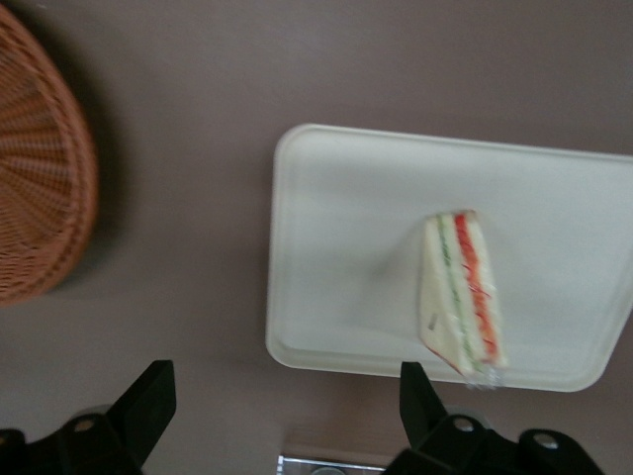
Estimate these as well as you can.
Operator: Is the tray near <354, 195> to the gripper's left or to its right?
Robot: right
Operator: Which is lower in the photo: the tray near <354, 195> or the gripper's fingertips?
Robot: the gripper's fingertips
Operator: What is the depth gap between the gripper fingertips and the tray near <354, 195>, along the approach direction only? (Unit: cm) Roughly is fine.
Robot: 22
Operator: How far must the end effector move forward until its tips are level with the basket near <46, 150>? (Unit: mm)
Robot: 207
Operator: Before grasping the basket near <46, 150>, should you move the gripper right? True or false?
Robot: false
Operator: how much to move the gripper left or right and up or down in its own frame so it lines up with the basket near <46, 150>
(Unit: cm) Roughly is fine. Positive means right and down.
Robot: (-24, -10)
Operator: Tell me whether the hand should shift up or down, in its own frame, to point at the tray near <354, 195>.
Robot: up
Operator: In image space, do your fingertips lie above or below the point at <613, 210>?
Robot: below
